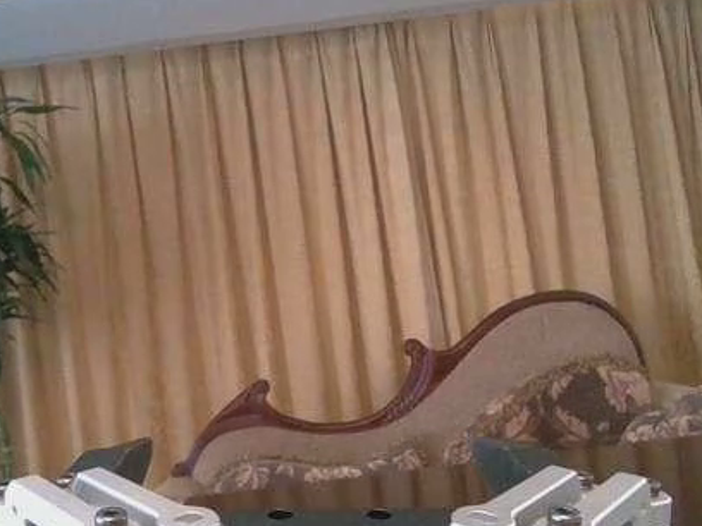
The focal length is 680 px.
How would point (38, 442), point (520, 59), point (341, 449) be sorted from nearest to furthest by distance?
point (341, 449) < point (38, 442) < point (520, 59)

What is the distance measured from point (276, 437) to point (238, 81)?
1.583 meters

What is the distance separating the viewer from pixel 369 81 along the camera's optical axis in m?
3.028

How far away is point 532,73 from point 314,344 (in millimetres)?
1556

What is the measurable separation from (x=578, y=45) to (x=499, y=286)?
1143 mm

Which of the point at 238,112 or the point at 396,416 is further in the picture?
the point at 238,112

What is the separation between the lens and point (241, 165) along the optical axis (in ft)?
9.723

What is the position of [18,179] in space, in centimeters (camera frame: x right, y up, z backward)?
(-146.7, 37.0, -286.2)

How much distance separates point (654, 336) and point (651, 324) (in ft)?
0.178

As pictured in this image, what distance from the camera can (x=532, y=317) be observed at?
2.477 m

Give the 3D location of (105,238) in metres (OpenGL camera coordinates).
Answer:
(-1.074, 0.110, -2.880)

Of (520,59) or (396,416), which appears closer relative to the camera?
(396,416)

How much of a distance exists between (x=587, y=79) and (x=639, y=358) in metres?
1.357

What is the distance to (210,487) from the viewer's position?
209.0cm

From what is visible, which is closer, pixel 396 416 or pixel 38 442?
pixel 396 416

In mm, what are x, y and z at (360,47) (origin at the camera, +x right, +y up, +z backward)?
(34, 949, -3045)

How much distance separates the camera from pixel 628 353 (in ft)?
8.099

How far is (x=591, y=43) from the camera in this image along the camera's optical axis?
3193mm

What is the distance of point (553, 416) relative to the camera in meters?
2.166

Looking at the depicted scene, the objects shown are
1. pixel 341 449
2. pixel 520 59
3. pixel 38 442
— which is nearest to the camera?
pixel 341 449

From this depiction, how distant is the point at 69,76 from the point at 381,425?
201.9 centimetres

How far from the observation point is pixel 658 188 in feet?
10.358

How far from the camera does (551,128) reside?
3155mm
